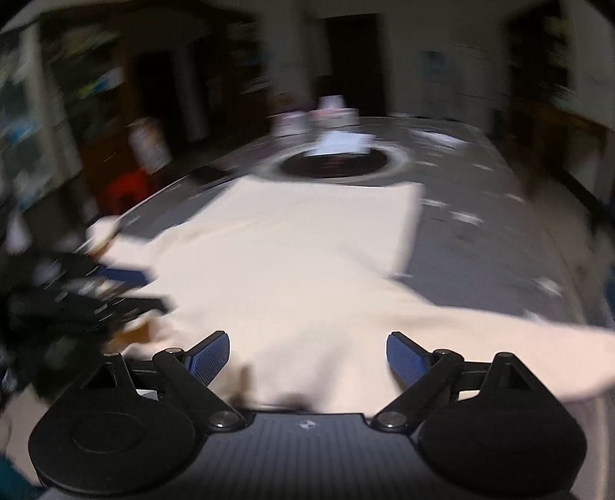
depth from camera for the spot at pixel <348, 160>
[meters] Round it.
0.5 m
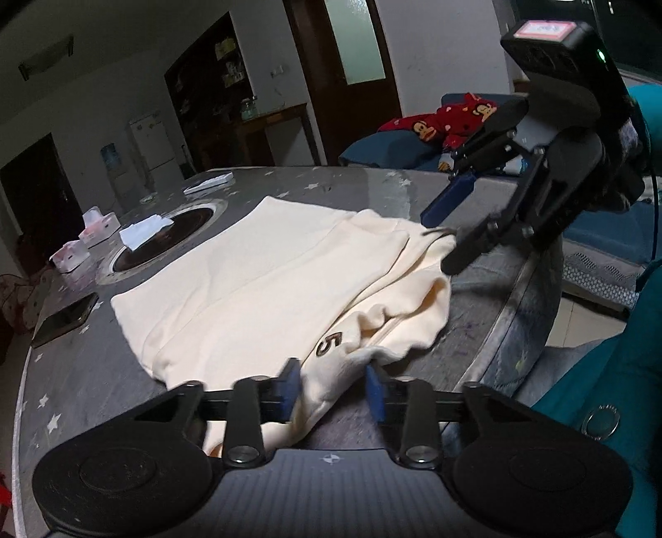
depth from camera for the spot at pixel <183, 272>
[meters] Round it.
0.3 m
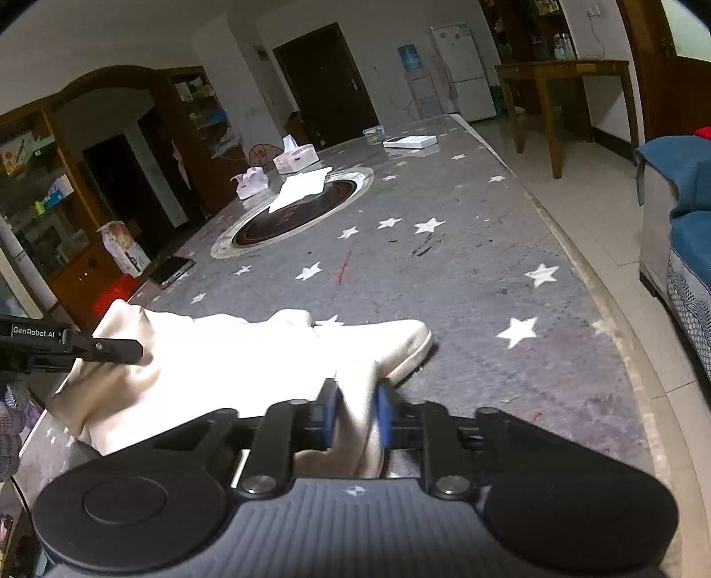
depth from camera for the spot at pixel <563, 199>
[meters] Round it.
1.5 m
